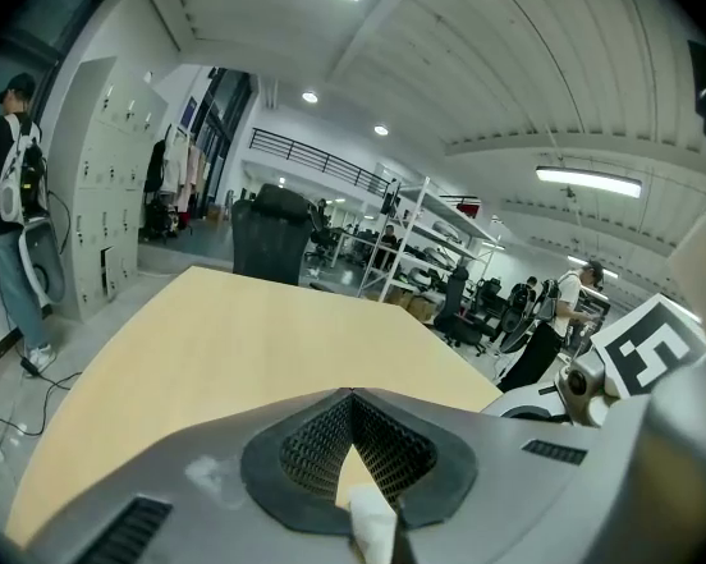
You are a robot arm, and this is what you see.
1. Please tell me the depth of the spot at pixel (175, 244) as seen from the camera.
Seen from the camera, the spot at pixel (175, 244) lies at a depth of 1.99 meters.
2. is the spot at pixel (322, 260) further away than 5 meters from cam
no
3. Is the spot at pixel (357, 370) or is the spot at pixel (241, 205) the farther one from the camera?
Seen from the camera, of the spot at pixel (357, 370) and the spot at pixel (241, 205) the further one is the spot at pixel (241, 205).
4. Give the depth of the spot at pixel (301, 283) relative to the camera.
The spot at pixel (301, 283) sits 2.46 meters from the camera.
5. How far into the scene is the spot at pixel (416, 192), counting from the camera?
Relative to the camera, the spot at pixel (416, 192) sits at a depth of 2.32 meters.
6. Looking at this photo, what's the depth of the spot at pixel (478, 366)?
The camera depth at the spot at pixel (478, 366) is 1.96 meters.
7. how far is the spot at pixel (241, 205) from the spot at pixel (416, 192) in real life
The straight-line distance between the spot at pixel (416, 192) and the spot at pixel (241, 205) is 2.11 meters.
